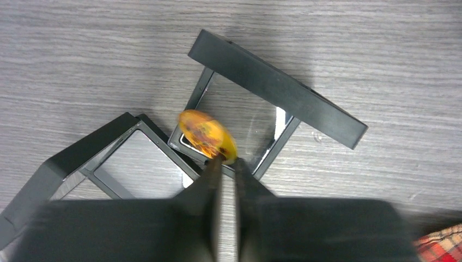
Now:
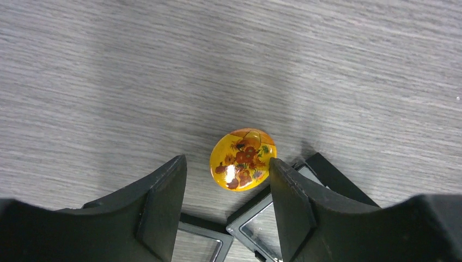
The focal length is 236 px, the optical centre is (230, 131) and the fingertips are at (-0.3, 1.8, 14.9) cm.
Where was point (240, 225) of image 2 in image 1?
[180, 136]
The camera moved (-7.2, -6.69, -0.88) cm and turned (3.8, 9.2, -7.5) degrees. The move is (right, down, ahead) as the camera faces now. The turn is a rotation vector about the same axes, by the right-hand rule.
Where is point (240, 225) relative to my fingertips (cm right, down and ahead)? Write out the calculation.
Same point in image 1: (180, 136)
Lens distortion: small
With the camera's turn undone = (180, 136) rotated by (-3.8, -9.2, 7.5) degrees = (137, 143)
Parallax in x = 137 − 240 = -103 px
Pixels from centre = 137 − 230 = -93 px
Depth = (focal length × move right − pixels from centre × move ahead) / parallax = (236 × (-7.2) − (-93) × (-0.88)) / (-103) = (-1699.2 − 81.84) / (-103) = -1781.04 / (-103) = 17.3 cm
Right of the camera = (x − centre x) × depth / focal length = (240 − 230) × 17.3 / 236 = 0.7 cm
Down from the camera = (y − centre y) × depth / focal length = (225 − 131) × 17.3 / 236 = 6.9 cm
Offset = (right, down, depth) − fingertips = (0.7, 6.9, 17.3) − (-0.3, 1.8, 14.9) = (1.0, 5.1, 2.4) cm
Would closing now pinch that exact spot? no
